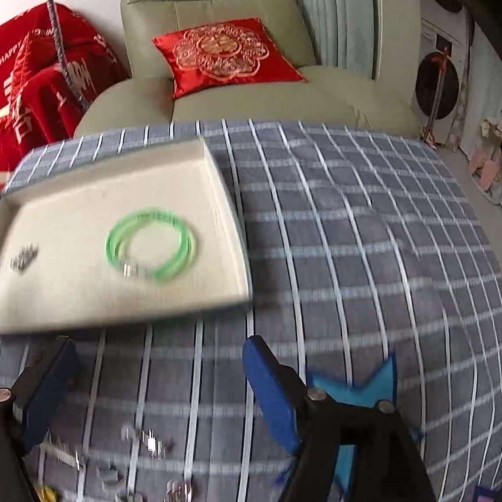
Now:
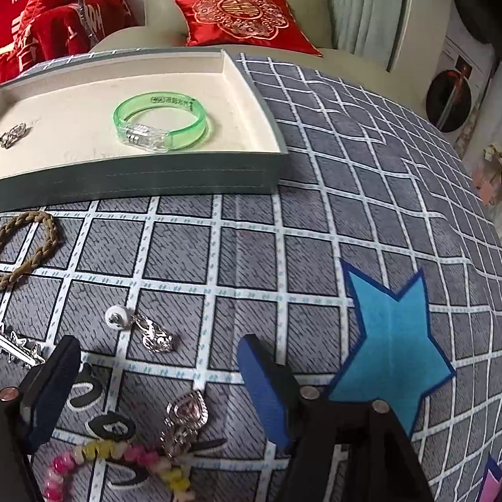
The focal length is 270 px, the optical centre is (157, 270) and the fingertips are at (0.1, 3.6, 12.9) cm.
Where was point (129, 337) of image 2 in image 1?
[139, 443]
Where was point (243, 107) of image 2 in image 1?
[221, 221]
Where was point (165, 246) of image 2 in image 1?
[159, 375]
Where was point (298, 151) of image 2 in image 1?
[276, 257]
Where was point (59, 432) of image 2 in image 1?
[98, 501]
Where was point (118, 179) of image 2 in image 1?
[119, 321]
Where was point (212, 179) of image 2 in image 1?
[194, 314]
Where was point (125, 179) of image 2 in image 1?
[124, 320]
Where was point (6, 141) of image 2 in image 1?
[18, 266]
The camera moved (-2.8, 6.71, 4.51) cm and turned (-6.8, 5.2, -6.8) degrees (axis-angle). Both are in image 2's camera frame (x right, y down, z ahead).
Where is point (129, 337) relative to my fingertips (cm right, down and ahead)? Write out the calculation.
Match in image 1: (139, 443)
Lens distortion: too large to triangulate
Depth by eye ≈ 13.0 cm
Right of the camera = (x − centre x) × depth ÷ focal length = (129 − 157) × 13.0 ÷ 270 = -1.3 cm
Down from the camera = (y − centre y) × depth ÷ focal length = (337 − 270) × 13.0 ÷ 270 = 3.2 cm
From the fingertips = (right, down, depth) − fingertips = (-1.3, 3.2, 13.0) − (0.1, 3.6, 12.9) = (-1.4, -0.4, 0.1) cm
Would the fingertips close on that exact spot? yes
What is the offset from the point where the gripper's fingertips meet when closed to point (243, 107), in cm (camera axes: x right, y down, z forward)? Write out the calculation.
Match in image 1: (221, 221)
Lens distortion: too large to triangulate
Depth by eye ≈ 19.7 cm
Right of the camera ≈ 7.6 cm
Down from the camera ≈ -14.4 cm
From the fingertips = (right, down, depth) − fingertips = (7.6, -14.4, 19.7) − (0.1, 3.6, 12.9) = (7.5, -18.0, 6.8) cm
Would the fingertips close on that exact spot? no
